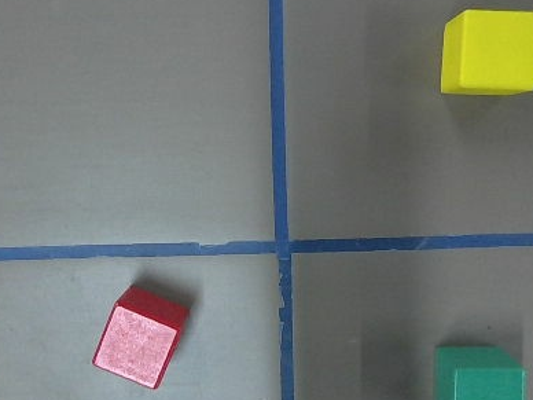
What would you say the width of the red block at (146, 323) is? In centimetres, please. A rough figure will do.
5 cm

